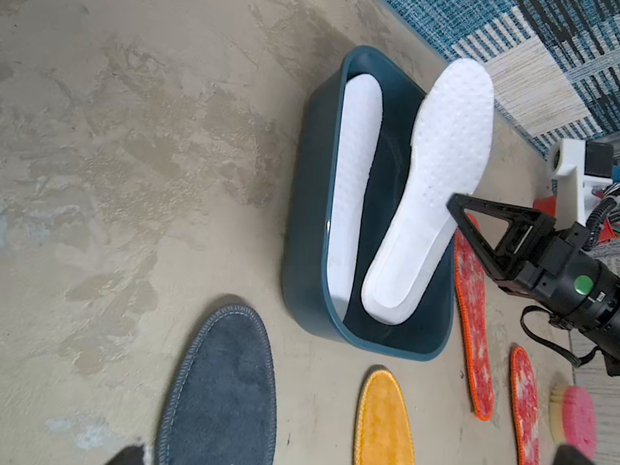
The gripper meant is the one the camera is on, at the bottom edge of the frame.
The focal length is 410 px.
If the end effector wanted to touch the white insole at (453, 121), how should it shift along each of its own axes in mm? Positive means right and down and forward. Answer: (93, -3, 315)
